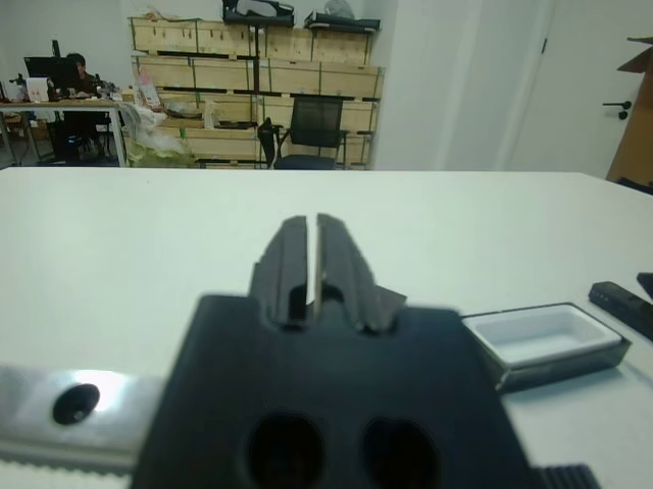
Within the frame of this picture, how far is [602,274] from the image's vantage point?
308 mm

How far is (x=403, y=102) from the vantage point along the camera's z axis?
2.26 metres

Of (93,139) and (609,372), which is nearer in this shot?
(609,372)

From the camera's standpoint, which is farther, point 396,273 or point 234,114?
point 234,114

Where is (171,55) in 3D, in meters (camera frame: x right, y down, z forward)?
(-1.072, -1.500, 2.352)

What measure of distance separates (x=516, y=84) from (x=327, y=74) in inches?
56.09

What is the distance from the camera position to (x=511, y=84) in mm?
2237

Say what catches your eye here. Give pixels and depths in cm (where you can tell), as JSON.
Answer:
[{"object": "desk", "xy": [82, 104]}, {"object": "box", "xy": [541, 341], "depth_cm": 20.9}]

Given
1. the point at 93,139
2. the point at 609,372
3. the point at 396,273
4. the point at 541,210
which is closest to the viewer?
the point at 609,372

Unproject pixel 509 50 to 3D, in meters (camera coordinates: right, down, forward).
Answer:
(1.447, -1.413, 2.138)

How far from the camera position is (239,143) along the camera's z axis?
95.29 inches

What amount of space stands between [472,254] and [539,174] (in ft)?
1.89

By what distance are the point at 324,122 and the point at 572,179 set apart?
178.4 centimetres

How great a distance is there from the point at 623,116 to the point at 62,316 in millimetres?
2581

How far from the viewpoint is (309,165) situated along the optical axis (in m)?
2.11

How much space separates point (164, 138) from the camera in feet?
7.34

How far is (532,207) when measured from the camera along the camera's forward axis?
49.8 centimetres

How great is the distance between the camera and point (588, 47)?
71.53 inches
